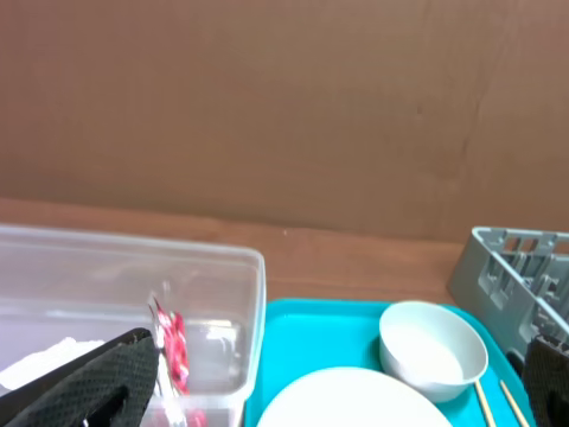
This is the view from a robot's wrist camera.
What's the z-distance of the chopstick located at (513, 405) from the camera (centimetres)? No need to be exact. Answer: 41
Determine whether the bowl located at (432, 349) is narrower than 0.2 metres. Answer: yes
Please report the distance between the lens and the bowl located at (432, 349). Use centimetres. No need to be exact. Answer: 46
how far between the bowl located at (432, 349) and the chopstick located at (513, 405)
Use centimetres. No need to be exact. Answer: 10
